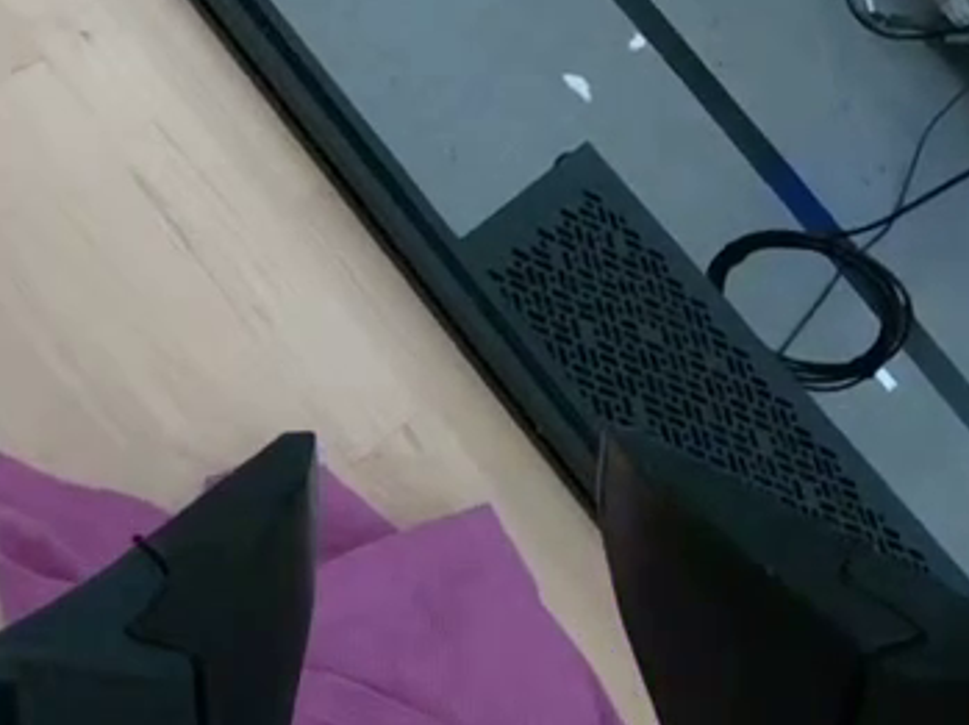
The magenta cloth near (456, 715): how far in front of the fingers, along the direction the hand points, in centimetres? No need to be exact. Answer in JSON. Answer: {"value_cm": 12}
